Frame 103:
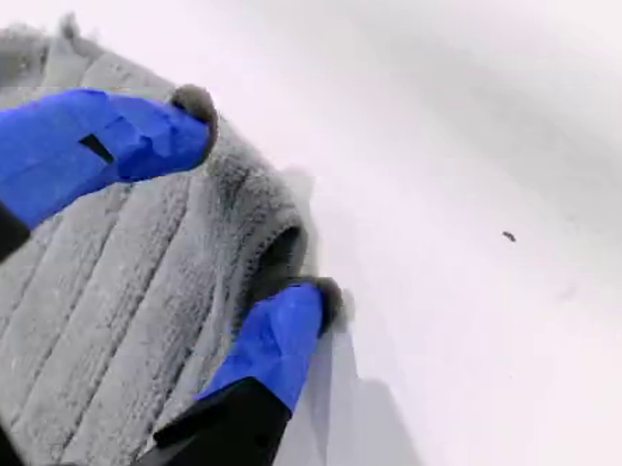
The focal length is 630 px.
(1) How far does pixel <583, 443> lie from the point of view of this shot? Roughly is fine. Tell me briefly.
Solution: The range from the camera to pixel <583, 443> is 5 inches.
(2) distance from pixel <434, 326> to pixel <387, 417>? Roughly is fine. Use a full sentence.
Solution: The segment joining pixel <434, 326> and pixel <387, 417> has a length of 1 inch.
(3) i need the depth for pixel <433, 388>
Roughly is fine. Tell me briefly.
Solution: The depth of pixel <433, 388> is 6 inches.
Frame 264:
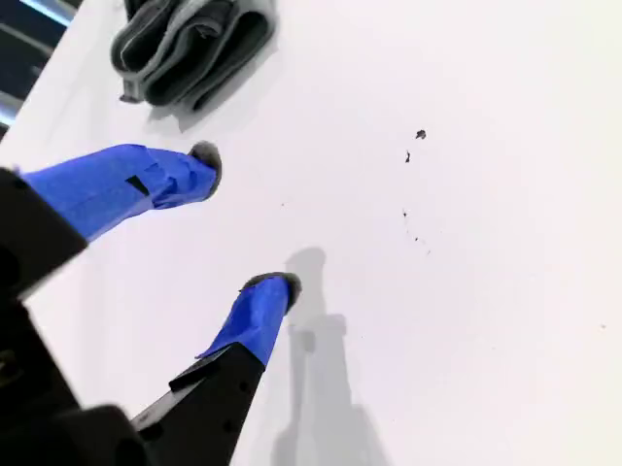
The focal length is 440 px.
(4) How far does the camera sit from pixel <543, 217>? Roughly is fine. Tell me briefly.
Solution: Looking through the camera, pixel <543, 217> is about 5 inches away.
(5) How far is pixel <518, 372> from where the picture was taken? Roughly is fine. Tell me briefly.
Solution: Judging by eye, pixel <518, 372> is 5 inches from the camera.
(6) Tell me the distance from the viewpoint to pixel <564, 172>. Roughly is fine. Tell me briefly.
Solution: The range from the camera to pixel <564, 172> is 5 inches.
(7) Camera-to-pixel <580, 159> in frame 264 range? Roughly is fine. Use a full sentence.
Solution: The camera is separated from pixel <580, 159> in frame 264 by 5 inches.
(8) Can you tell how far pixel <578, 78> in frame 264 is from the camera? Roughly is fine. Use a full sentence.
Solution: The z-distance from the camera to pixel <578, 78> in frame 264 is 5 inches.
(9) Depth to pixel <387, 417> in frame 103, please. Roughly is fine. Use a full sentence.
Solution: Measured from the camera, pixel <387, 417> in frame 103 is 6 inches away.
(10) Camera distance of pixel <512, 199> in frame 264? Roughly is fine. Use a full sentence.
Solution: Measured from the camera, pixel <512, 199> in frame 264 is 5 inches away.
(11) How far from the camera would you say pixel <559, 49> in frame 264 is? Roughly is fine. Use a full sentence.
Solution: Pixel <559, 49> in frame 264 has a depth from the camera of 5 inches.
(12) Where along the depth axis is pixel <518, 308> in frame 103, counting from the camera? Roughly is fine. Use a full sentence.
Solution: From the lens, pixel <518, 308> in frame 103 is about 6 inches away.
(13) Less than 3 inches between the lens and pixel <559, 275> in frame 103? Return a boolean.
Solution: false
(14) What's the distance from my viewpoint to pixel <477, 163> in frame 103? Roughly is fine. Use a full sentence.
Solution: In camera coordinates, pixel <477, 163> in frame 103 has a depth of 6 inches.
